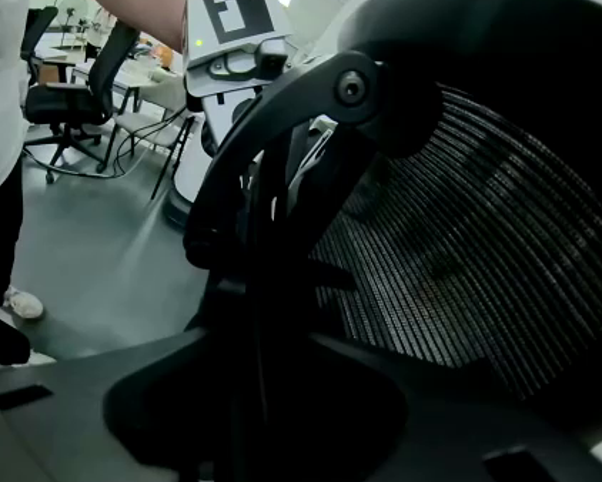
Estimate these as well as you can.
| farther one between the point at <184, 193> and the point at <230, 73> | The point at <184, 193> |
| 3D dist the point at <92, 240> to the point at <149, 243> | 33 cm |
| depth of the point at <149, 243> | 107 cm |
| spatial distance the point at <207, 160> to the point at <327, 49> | 132 cm |
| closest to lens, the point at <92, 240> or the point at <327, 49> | The point at <92, 240> |
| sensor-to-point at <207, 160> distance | 105 cm |
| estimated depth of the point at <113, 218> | 99 cm |
